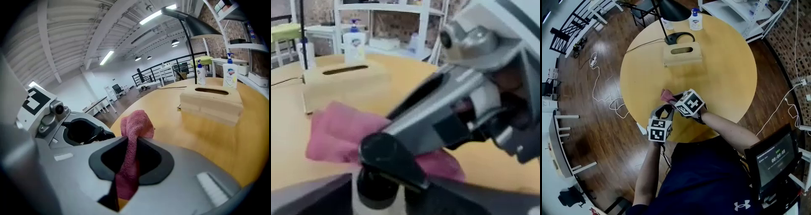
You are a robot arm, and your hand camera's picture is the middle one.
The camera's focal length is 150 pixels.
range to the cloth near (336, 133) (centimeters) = 11.9
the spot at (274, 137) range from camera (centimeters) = 23.8
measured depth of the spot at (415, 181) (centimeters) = 8.5
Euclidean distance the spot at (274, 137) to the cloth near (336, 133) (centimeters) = 25.2
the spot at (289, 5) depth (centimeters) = 220.0
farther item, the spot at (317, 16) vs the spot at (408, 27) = spot at (317, 16)
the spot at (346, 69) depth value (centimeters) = 37.9
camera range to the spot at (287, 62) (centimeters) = 231.2
